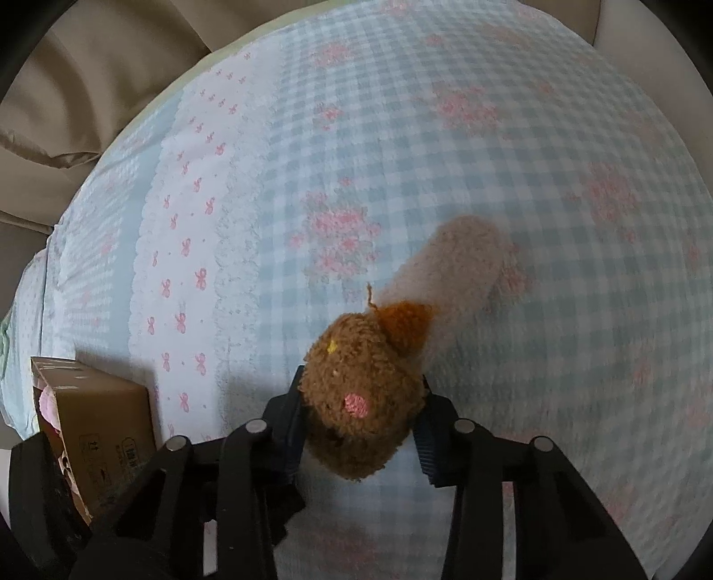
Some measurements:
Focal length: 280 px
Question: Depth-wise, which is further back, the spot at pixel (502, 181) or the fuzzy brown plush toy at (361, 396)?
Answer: the spot at pixel (502, 181)

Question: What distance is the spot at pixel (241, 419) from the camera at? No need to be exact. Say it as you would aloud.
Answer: one hundred forty-nine millimetres

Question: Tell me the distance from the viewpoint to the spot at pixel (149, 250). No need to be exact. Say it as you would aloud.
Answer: two hundred three millimetres

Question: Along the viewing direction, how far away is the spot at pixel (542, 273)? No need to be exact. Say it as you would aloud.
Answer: one hundred eight millimetres

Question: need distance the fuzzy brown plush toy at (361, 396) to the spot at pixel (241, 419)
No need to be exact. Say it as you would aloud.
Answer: one hundred six millimetres

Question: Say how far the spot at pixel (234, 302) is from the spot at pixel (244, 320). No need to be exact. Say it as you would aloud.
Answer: fifteen millimetres

